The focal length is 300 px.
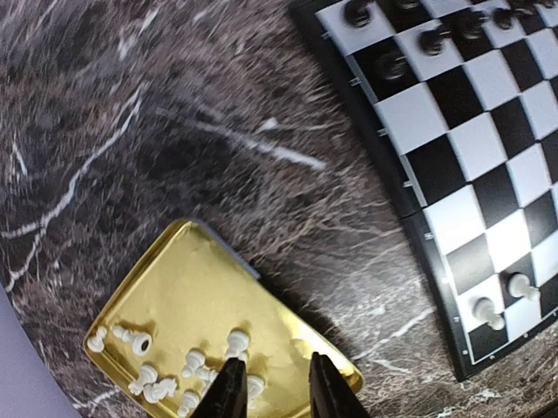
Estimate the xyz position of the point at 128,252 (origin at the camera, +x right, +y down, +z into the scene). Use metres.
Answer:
(-0.106, 0.032, 0.204)

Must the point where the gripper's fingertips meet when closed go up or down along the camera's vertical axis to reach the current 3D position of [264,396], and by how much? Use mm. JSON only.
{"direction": "down", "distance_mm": 93}

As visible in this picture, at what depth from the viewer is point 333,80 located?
0.153m

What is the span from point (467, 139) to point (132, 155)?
0.710 feet

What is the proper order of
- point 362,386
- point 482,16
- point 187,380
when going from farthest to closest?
point 187,380
point 362,386
point 482,16

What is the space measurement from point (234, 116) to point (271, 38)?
0.183 feet

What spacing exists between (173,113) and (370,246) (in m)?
0.152

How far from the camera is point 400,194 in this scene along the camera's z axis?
0.155 metres

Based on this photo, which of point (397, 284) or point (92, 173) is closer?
point (397, 284)

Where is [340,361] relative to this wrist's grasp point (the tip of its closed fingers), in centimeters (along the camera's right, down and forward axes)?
(4.7, 5.5, 10.0)

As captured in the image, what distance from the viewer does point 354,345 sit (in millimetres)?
190

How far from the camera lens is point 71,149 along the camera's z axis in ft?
0.656

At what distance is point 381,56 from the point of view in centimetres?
14.4

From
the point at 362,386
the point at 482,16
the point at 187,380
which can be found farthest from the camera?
the point at 187,380

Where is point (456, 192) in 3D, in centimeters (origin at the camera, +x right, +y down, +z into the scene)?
(10.6, -1.0, 15.0)

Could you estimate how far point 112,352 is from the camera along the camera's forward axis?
0.220 metres

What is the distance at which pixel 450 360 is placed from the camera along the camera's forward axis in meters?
0.181

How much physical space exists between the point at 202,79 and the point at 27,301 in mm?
292

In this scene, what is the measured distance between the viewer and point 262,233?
187 mm

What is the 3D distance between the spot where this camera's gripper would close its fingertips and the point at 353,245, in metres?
0.105

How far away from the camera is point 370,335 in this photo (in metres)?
0.187

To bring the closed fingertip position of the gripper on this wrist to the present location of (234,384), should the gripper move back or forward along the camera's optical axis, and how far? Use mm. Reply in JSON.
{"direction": "back", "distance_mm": 20}

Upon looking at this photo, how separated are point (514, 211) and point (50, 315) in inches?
15.81

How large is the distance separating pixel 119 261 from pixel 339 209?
6.50 inches

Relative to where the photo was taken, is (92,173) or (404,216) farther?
(92,173)

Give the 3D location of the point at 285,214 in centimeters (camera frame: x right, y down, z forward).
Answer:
(0.9, 0.3, 18.3)

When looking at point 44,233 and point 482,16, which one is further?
point 44,233
